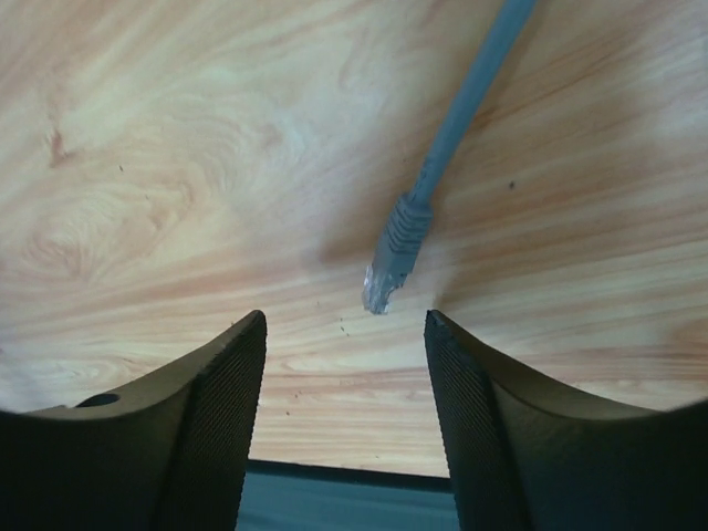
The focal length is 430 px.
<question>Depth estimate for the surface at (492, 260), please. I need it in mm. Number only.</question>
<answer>130</answer>
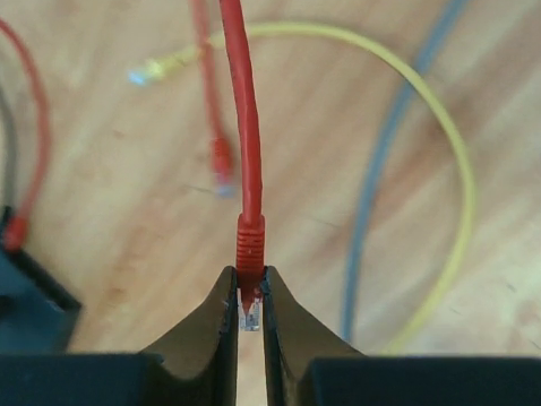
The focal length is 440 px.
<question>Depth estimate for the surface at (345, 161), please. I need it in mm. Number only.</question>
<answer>269</answer>
